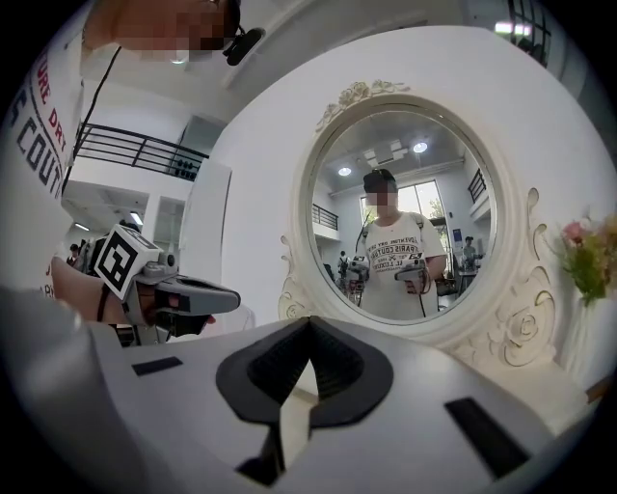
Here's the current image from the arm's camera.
### i need the depth for point (261,243)
Give it in inches.
approximately 23.7 inches

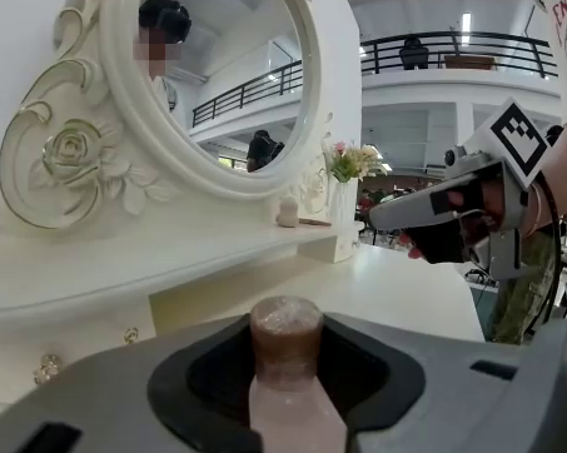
### i need the depth for point (399,179)
Give it in inches.
approximately 198.7 inches

